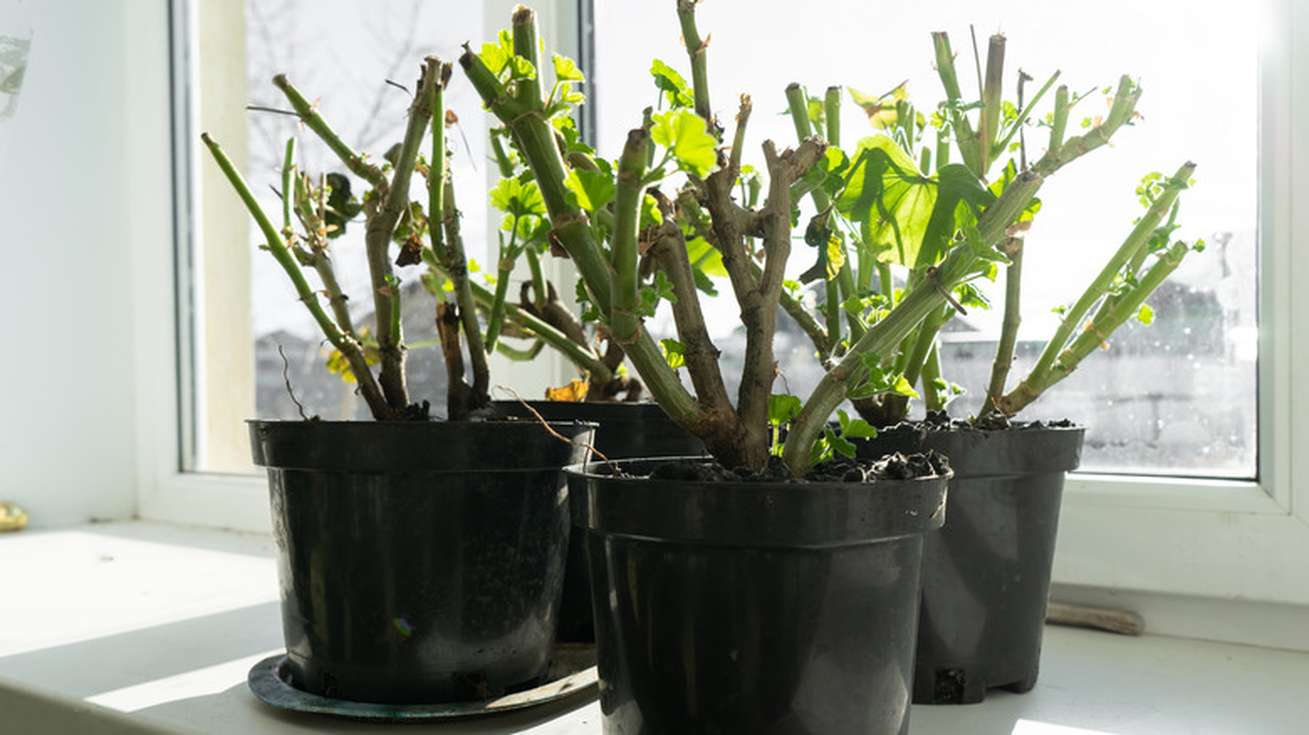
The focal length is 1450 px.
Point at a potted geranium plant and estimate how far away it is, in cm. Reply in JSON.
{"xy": [987, 445], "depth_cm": 67.3}
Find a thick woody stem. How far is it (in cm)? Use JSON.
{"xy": [385, 235], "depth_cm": 72.7}
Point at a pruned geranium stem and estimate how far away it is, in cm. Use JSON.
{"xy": [903, 319], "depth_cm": 59.6}
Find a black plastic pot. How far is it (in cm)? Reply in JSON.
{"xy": [418, 552], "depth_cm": 67.2}
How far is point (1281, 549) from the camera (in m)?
0.783
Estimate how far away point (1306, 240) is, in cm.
77.1
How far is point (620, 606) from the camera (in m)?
0.579
